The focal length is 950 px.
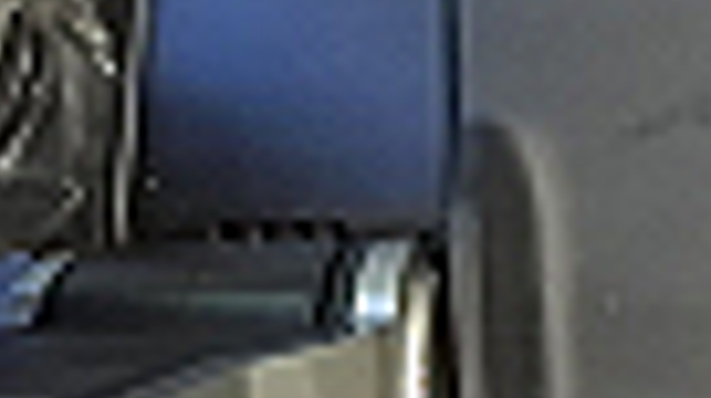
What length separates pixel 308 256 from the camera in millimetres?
382

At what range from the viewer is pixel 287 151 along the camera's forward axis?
1.502 ft

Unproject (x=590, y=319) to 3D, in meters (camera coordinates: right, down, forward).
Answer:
(0.094, 0.048, 0.388)

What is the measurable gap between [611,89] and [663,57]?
0.024 m

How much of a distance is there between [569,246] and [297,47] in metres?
0.165

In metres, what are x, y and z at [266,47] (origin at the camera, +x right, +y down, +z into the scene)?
(-0.045, -0.077, 0.471)

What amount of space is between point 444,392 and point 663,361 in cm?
9.2

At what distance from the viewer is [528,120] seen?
15.82 inches

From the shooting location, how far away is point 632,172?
0.391 metres

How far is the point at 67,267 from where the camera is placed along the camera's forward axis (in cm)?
43.9

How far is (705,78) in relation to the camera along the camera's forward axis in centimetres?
39.0

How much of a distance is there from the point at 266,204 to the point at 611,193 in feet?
0.546

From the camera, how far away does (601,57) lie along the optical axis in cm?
39.9

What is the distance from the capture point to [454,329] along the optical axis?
371 mm

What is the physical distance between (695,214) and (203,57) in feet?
0.812

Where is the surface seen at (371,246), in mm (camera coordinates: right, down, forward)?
(6, 18, 369)

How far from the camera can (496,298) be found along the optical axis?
1.277 feet
